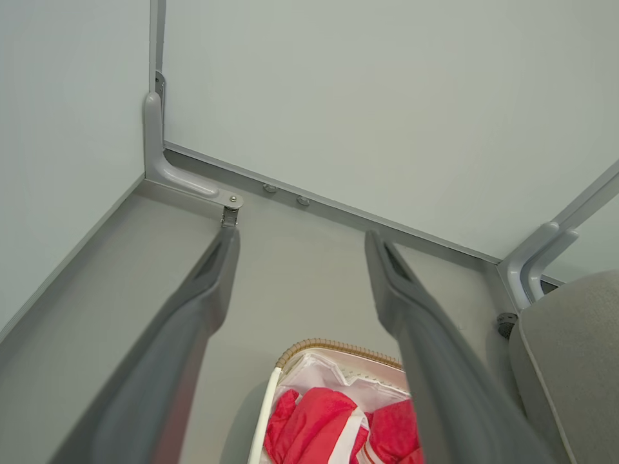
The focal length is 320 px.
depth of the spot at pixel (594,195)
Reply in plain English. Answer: From where the picture was taken, the spot at pixel (594,195) is about 72 centimetres away.
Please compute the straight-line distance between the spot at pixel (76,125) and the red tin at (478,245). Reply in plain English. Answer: I can't tell, because I don't see any red tin.
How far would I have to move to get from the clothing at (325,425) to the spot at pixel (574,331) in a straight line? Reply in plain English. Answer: Taking depth into account, the clothing at (325,425) and the spot at pixel (574,331) are 47 centimetres apart.
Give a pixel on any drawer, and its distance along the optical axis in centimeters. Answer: I'd need a view that shows the drawer, and this one doesn't.
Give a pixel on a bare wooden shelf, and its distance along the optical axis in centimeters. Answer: I don't see any bare wooden shelf in this image.
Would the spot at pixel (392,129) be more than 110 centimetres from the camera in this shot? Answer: No
